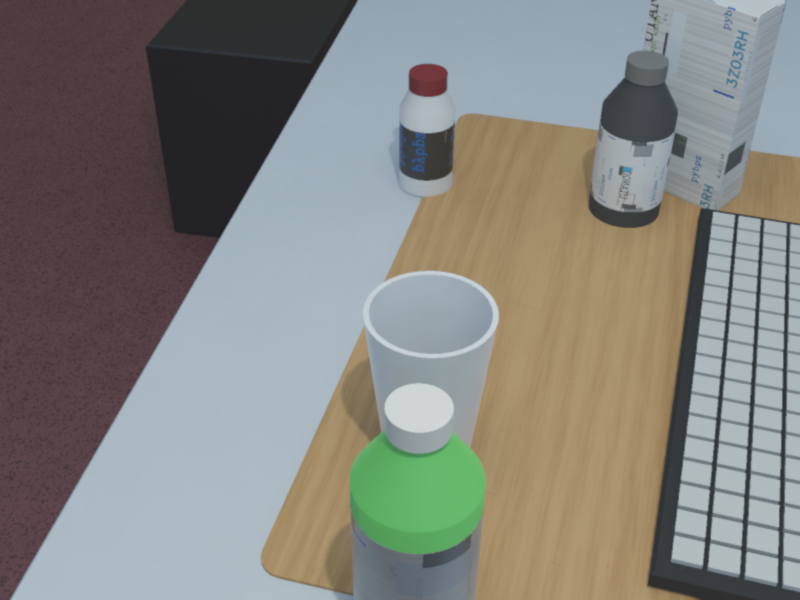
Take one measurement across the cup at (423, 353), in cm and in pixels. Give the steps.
True span ≈ 6.6 cm
Edge pixels: (368, 344), (487, 365)
Span in the image = √((487 − 368)² + (365 − 344)²) = 121 px
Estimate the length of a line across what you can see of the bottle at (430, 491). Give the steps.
True span ≈ 6.1 cm
Edge pixels: (350, 491), (484, 491)
Span in the image = 484 − 350 = 134 px
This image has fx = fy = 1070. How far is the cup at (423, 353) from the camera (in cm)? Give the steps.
Depth = focal length × true span / span in the image = 1070 × 6.6 / 121 = 58.4 cm
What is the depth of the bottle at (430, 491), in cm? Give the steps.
Depth = focal length × true span / span in the image = 1070 × 6.1 / 134 = 48.7 cm
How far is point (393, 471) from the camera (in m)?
0.468
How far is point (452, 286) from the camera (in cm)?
60.8
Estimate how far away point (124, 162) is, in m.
2.228
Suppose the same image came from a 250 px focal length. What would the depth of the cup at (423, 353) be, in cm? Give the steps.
Depth = focal length × true span / span in the image = 250 × 6.6 / 121 = 13.6 cm
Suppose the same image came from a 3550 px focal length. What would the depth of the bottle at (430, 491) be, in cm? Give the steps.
Depth = focal length × true span / span in the image = 3550 × 6.1 / 134 = 161.6 cm
